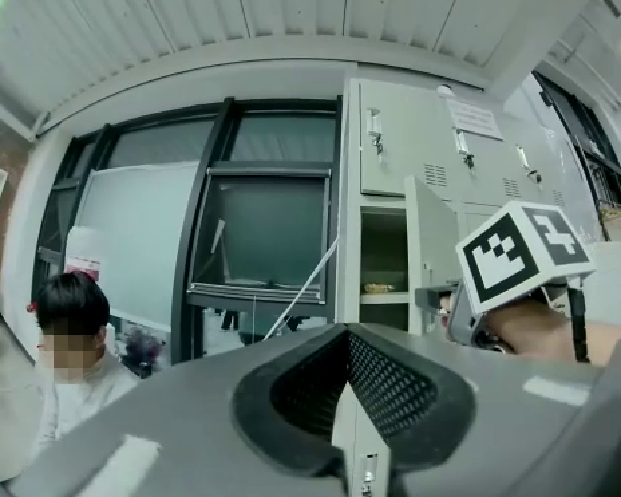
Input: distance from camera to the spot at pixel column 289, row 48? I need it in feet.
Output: 3.6
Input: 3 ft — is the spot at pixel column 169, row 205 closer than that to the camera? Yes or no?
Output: No
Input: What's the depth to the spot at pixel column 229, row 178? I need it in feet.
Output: 4.5
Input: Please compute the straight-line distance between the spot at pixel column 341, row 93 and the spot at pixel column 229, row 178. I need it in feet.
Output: 3.5
